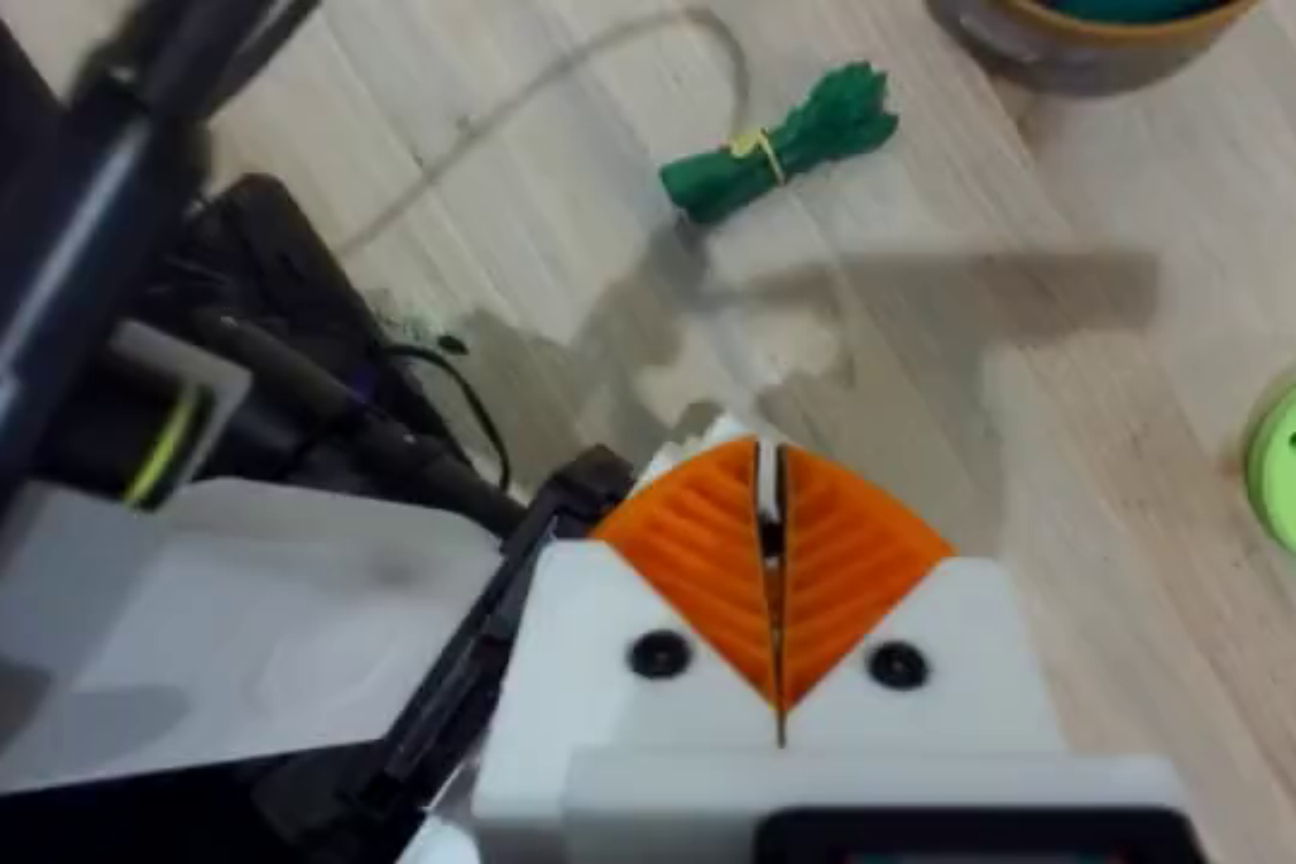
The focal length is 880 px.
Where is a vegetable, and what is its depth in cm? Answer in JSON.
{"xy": [786, 145], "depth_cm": 35.8}
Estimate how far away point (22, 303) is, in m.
0.10
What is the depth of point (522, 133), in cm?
38.8
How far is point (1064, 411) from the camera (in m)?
0.38
